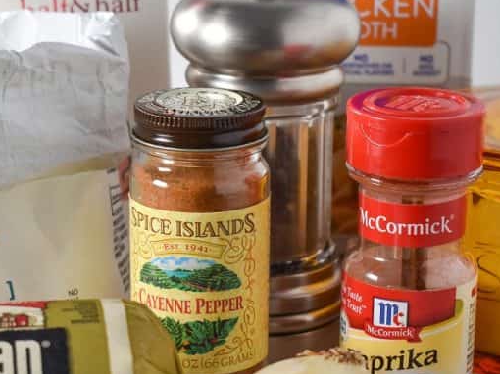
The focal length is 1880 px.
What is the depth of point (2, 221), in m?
0.655
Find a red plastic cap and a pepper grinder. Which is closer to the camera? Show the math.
Red plastic cap: pixel (415, 134), depth ≈ 60.7 cm
Pepper grinder: pixel (299, 122), depth ≈ 67.9 cm
Compare the depths: 60.7 < 67.9
Answer: red plastic cap
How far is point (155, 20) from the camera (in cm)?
73.4
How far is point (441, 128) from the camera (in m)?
0.607
